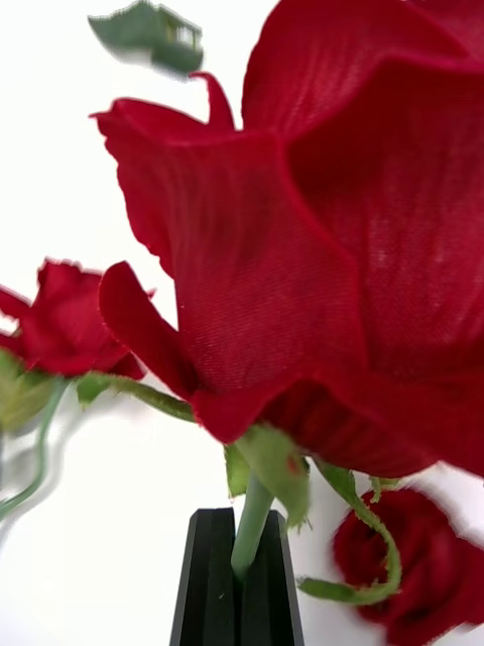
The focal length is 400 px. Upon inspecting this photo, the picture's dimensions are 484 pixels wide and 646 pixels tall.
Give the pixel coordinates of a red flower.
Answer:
(333,251)

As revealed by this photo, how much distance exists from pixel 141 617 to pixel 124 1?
0.475 m

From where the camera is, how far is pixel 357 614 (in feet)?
0.838

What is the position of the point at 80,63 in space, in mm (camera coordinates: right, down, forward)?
(-130, -212, 319)

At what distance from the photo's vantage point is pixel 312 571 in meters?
0.256

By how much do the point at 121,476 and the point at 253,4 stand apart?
43.7cm

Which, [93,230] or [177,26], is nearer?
[93,230]

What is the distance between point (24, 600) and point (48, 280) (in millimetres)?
179

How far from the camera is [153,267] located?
11.29 inches

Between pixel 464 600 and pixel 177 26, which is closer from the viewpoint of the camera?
pixel 464 600

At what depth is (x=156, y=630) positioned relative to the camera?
0.750 feet

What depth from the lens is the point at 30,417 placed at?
0.242m

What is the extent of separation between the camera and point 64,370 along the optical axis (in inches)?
7.61

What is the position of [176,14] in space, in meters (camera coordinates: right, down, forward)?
(-0.057, -0.281, 0.356)

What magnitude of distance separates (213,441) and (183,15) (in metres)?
0.373

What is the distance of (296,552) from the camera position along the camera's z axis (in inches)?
10.12

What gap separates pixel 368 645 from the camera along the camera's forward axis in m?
0.252
